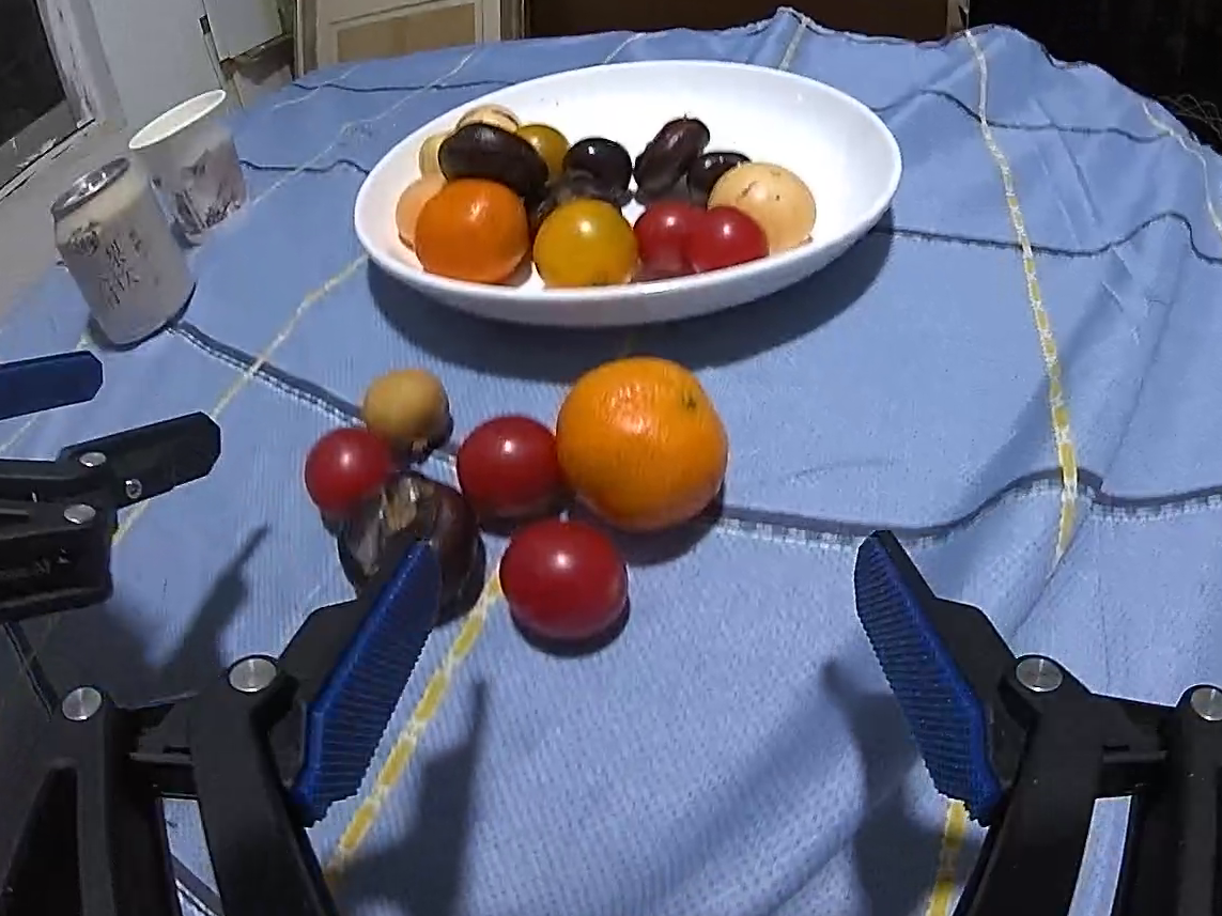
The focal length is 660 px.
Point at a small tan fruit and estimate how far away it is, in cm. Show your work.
Location: (407, 402)
Endpoints: (388, 372), (427, 455)
Apparent size = √((427 - 388)² + (455 - 372)²) = 92 px
Actual size ≈ 3.0 cm
Distance = focal length × actual size / apparent size = 660 × 3.0 / 92 = 21.5 cm
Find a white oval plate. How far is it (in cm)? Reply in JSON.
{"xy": [819, 113], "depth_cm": 33.1}
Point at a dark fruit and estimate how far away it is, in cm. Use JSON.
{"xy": [391, 519], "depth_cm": 16.4}
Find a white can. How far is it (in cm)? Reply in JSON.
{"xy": [124, 252], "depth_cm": 25.2}
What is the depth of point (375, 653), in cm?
8.2
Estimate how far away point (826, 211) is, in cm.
28.6
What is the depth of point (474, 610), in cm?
16.8
